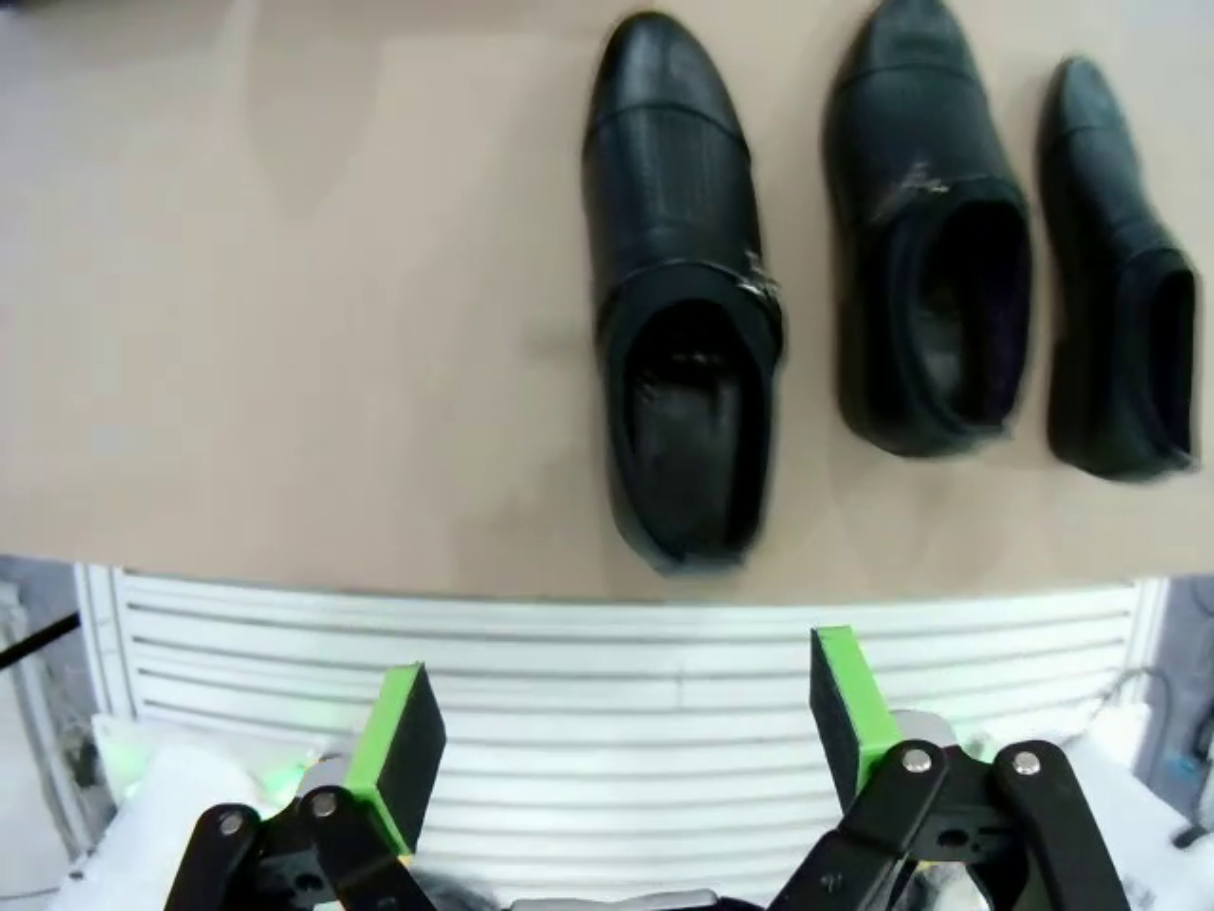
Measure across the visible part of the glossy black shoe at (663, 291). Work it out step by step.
Actual span ≈ 7.1 cm
Opposite edges: (596, 298), (770, 281)
Apparent span = √((770 - 596)² + (298 - 281)²) = 175 px
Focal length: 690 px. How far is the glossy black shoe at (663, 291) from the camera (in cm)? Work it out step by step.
Depth = focal length · actual span / apparent span = 690 · 7.1 / 175 = 28.0 cm
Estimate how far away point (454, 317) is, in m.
0.334
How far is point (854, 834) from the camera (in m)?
0.080
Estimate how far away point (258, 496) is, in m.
0.337
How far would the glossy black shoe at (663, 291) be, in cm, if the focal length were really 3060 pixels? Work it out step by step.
Depth = focal length · actual span / apparent span = 3060 · 7.1 / 175 = 124.1 cm
